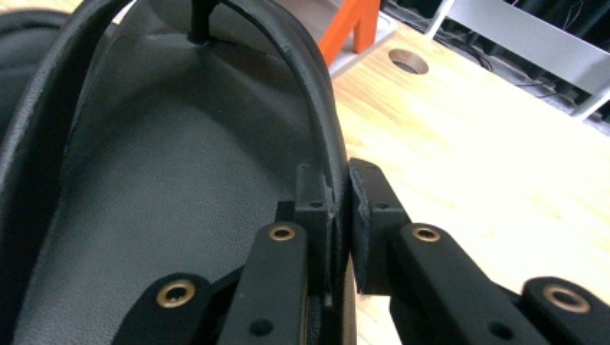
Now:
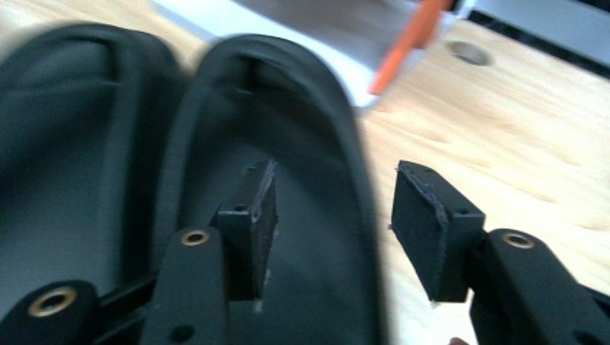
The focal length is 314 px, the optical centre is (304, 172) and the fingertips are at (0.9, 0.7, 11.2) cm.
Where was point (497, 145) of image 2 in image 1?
[413, 152]
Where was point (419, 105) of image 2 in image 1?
[345, 109]
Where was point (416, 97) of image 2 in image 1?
[343, 100]
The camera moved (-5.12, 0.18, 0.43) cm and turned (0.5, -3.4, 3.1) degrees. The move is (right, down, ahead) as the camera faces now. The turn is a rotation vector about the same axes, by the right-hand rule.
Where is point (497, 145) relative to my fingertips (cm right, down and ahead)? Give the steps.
In image 1: (413, 152)
Lens distortion: small
With the camera's turn undone = (413, 152) rotated by (-0.5, 3.4, -3.1) degrees = (433, 148)
Parallax in x = 433 - 497 = -64 px
Pixels from centre = 433 - 304 = 129 px
Depth = (focal length * move right - pixels from centre * move ahead) / parallax = (314 * (-5.12) - 129 * 0.43) / (-64) = (-1607.68 - 55.47) / (-64) = -1663.15 / (-64) = 26.0 cm
Right of the camera: about 16.1 cm
Down from the camera: about -2.2 cm
Offset = (right, down, depth) - fingertips = (16.1, -2.2, 26.0) - (0.9, 0.7, 11.2) = (15.2, -2.9, 14.8) cm
Between the fingers? no
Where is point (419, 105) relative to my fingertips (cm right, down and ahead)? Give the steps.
In image 1: (345, 109)
Lens distortion: small
With the camera's turn undone = (345, 109) rotated by (-0.5, 3.4, -3.1) degrees = (361, 109)
Parallax in x = 361 - 419 = -58 px
Pixels from centre = 361 - 304 = 57 px
Depth = (focal length * move right - pixels from centre * move ahead) / parallax = (314 * (-5.12) - 57 * 0.43) / (-58) = (-1607.68 - 24.51) / (-58) = -1632.19 / (-58) = 28.1 cm
Right of the camera = (x - centre x) * depth / focal length = (419 - 304) * 28.1 / 314 = 10.3 cm
Down from the camera = (y - centre y) * depth / focal length = (105 - 172) * 28.1 / 314 = -6.0 cm
Offset = (right, down, depth) - fingertips = (10.3, -6.0, 28.1) - (0.9, 0.7, 11.2) = (9.4, -6.7, 16.9) cm
Between the fingers? no
